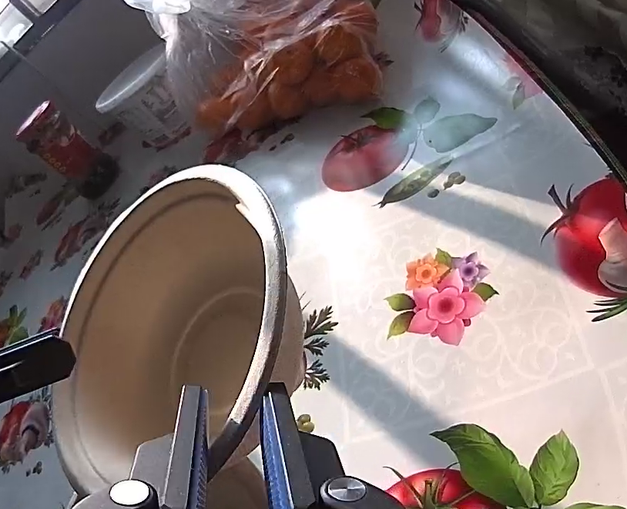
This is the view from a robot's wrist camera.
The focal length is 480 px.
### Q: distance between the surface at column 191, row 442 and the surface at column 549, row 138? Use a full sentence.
The distance of the surface at column 191, row 442 from the surface at column 549, row 138 is about 25.8cm.

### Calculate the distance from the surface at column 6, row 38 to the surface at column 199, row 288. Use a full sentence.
The direct distance between the surface at column 6, row 38 and the surface at column 199, row 288 works out to 65.6cm.

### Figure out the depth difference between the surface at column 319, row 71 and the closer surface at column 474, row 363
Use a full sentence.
The surface at column 319, row 71 is farther from the camera than the surface at column 474, row 363 by 16.6cm.

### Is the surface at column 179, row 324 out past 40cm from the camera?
No

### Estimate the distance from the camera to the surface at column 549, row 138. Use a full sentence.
The range from the camera to the surface at column 549, row 138 is 25.4cm.

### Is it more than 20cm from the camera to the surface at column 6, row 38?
Yes

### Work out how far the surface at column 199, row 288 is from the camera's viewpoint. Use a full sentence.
The camera sees the surface at column 199, row 288 at a depth of 20.6cm.

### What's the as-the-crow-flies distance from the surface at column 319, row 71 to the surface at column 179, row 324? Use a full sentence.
Going straight from the surface at column 319, row 71 to the surface at column 179, row 324 covers 25.8cm.

